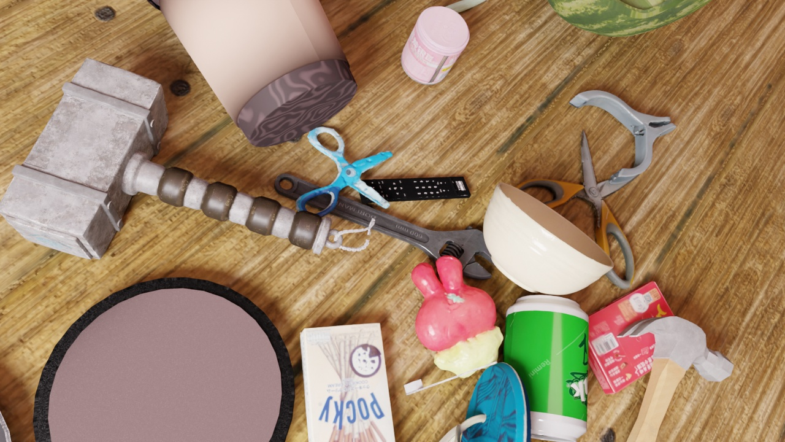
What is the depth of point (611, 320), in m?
0.669
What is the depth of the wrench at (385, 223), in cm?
64.2
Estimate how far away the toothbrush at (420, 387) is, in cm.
51.6
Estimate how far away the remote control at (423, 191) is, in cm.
66.2
